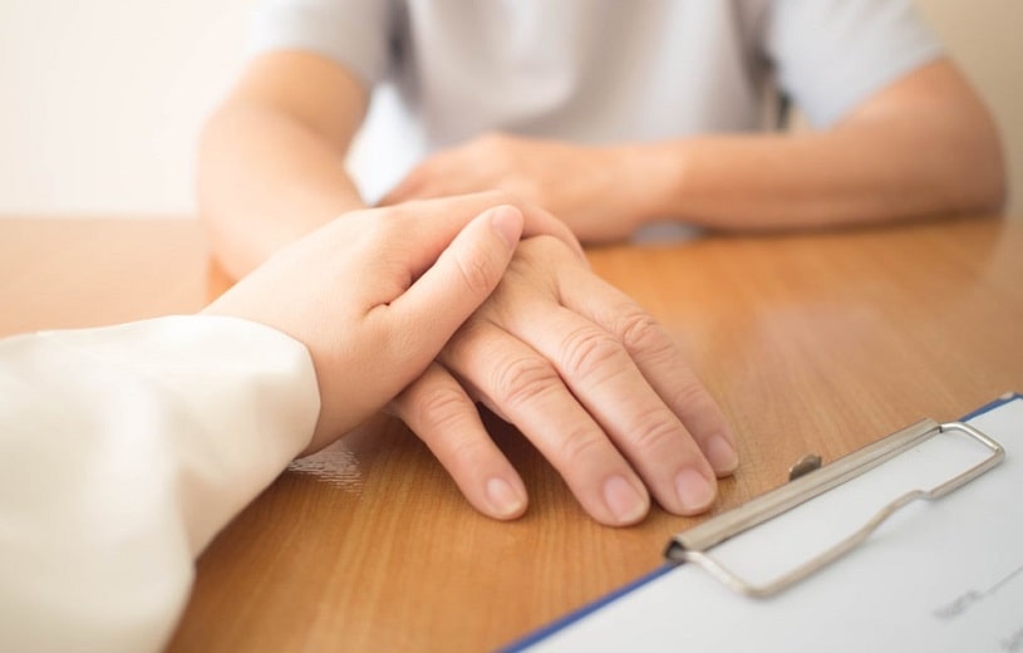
viewer distance to the metal clipboard clip (cm): 36
the metal clipboard clip span (cm): 11
